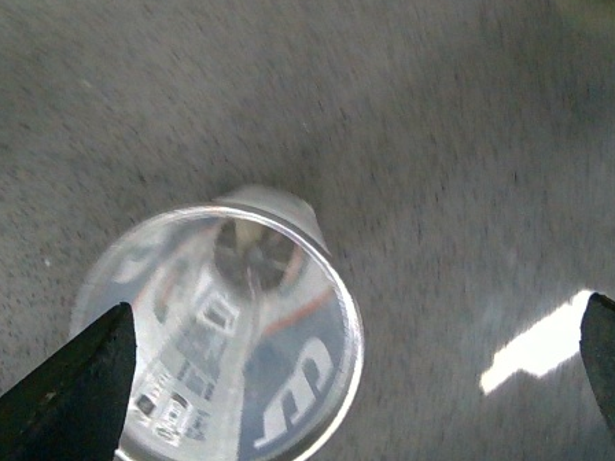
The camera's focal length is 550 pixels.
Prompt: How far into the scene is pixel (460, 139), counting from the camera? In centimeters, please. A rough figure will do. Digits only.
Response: 35

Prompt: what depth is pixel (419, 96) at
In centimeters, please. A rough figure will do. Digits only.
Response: 35

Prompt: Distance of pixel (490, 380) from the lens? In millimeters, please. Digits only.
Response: 363

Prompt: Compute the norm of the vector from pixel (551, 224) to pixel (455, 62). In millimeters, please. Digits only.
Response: 123

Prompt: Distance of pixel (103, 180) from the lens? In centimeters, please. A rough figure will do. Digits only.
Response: 34

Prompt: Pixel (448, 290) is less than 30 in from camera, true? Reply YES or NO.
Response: YES

